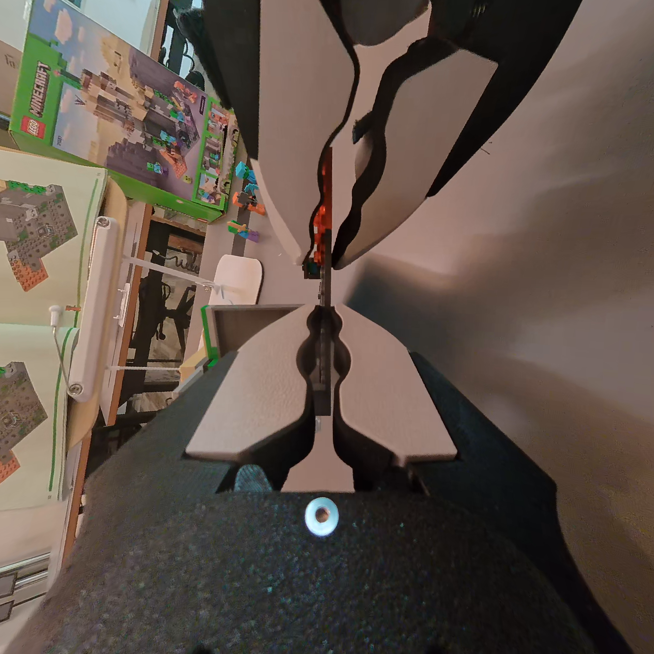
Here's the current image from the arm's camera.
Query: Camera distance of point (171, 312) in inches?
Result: 88in
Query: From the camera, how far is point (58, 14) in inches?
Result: 14in
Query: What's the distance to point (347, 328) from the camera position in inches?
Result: 4in
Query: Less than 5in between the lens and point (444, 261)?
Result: No
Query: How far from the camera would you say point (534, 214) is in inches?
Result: 6in
